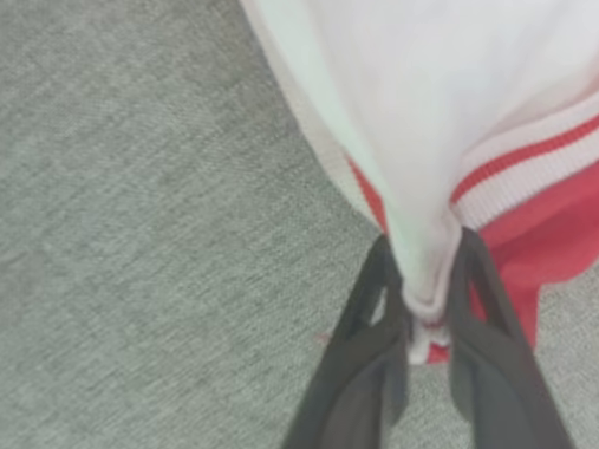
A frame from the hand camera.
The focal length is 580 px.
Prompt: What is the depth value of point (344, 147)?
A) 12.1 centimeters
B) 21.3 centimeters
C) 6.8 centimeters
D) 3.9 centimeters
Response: A)

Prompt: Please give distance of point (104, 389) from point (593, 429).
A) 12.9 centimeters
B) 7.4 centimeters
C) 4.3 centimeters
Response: A)

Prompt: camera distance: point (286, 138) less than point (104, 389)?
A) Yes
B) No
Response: A)

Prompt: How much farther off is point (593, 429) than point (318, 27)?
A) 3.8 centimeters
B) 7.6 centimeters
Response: A)

